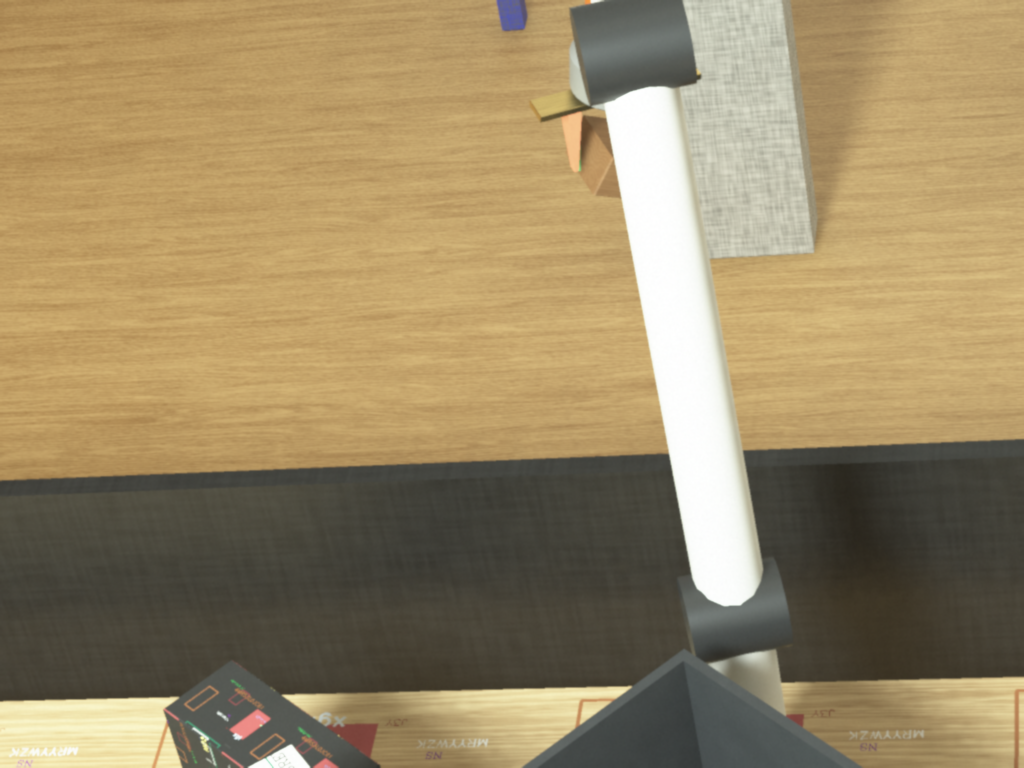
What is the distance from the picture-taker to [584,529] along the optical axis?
2281 millimetres

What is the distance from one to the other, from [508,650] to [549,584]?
0.271 ft

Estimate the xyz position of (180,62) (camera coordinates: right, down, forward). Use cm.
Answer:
(-48.2, -46.8, 433.2)

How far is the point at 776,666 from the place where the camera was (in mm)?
2060

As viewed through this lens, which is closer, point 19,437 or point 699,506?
point 699,506

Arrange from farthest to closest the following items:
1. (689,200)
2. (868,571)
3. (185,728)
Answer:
1. (868,571)
2. (185,728)
3. (689,200)

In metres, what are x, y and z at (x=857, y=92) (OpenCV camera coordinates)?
(0.461, -0.389, 3.975)

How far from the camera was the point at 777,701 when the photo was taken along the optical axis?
6.795ft

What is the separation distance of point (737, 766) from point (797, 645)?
1.197 ft

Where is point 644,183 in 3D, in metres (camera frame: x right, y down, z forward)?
(0.083, -0.125, 1.858)

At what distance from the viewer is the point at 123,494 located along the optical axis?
232.4cm

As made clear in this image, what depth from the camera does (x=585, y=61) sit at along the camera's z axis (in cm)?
180.7

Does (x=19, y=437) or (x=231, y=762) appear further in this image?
(x=19, y=437)

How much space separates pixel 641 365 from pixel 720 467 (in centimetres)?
163.1

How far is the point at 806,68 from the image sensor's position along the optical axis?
13.260 ft

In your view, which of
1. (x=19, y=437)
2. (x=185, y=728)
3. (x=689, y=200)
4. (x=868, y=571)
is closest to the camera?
(x=689, y=200)

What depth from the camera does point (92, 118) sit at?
4.25 metres

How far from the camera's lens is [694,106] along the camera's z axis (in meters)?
3.59

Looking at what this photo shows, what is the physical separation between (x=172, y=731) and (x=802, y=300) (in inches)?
67.94

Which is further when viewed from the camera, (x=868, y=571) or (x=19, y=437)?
(x=19, y=437)

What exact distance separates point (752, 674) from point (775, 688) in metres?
0.03

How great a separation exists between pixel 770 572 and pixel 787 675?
0.35 metres

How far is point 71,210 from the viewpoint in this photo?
406.8cm
